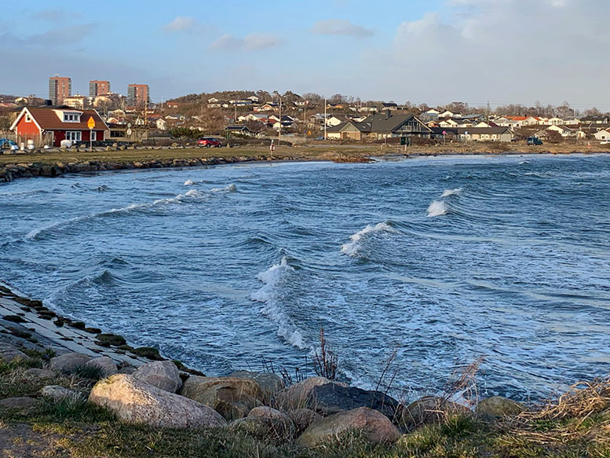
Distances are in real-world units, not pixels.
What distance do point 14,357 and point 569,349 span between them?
881cm

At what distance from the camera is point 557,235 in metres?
26.1

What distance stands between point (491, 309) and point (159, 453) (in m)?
10.9

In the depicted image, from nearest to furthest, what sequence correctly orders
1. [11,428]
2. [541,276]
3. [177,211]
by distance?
[11,428]
[541,276]
[177,211]

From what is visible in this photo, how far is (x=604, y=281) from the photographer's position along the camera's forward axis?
58.2ft

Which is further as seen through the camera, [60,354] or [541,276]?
[541,276]

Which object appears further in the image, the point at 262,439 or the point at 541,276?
the point at 541,276

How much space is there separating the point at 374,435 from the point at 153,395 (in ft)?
6.31

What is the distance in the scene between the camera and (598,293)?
1649 centimetres

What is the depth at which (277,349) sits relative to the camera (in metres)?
12.9

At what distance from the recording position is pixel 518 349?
12.7 metres

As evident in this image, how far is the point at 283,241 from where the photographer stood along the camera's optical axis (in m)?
24.2

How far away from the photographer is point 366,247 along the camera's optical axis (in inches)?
884

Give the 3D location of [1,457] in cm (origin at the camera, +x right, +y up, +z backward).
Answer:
(-215, -162, -532)

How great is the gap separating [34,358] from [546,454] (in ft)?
19.5

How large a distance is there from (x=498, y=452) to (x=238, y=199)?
33417 mm

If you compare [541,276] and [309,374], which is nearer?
[309,374]

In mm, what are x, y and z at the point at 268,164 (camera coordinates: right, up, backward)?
(-3460, 6168, -71555)

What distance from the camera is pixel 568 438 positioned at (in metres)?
5.45

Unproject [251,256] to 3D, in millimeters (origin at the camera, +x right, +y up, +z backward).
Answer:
(-1546, -795, -21671)

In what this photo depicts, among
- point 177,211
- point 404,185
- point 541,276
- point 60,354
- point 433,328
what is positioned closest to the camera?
point 60,354

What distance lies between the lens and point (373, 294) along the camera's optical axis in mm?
16722

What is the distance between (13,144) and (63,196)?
3550 cm
